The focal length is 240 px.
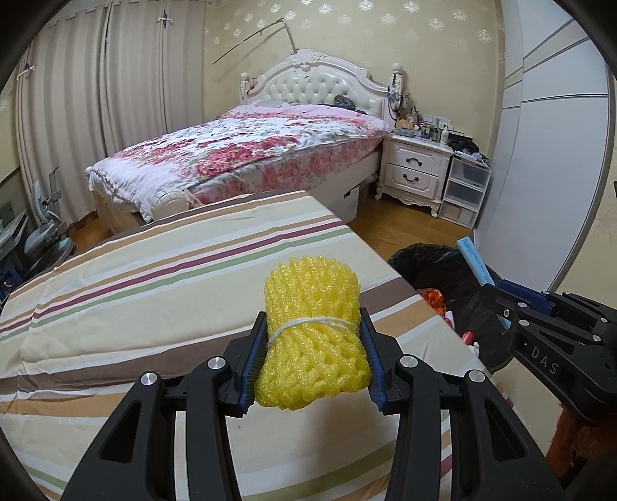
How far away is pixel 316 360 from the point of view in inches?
3.08

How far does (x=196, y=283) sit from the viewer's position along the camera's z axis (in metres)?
0.243

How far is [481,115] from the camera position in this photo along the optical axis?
4.364 feet

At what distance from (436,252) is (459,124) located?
1874 millimetres

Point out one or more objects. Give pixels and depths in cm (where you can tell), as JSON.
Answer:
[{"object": "wardrobe door", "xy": [548, 153]}, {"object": "white nightstand", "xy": [417, 169], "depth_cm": 155.9}, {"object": "floral quilt", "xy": [247, 153], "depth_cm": 70.2}, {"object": "striped table", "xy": [154, 277], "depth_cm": 24.9}]

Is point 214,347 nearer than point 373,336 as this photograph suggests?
No

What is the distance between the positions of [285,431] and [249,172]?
68.2 centimetres

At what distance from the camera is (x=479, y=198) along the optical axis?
1.436 metres

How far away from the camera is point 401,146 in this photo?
5.022 feet

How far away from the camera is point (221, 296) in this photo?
0.755 feet

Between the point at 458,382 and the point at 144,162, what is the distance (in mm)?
1083

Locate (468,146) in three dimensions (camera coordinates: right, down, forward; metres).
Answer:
(1.165, -0.834, 1.324)

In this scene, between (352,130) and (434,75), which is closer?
(352,130)

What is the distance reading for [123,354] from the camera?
0.163 metres

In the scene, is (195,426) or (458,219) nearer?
(195,426)

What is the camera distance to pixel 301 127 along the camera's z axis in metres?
1.150

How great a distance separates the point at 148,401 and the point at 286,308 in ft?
0.217

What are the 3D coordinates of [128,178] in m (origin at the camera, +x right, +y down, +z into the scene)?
(-0.602, -0.263, 0.568)
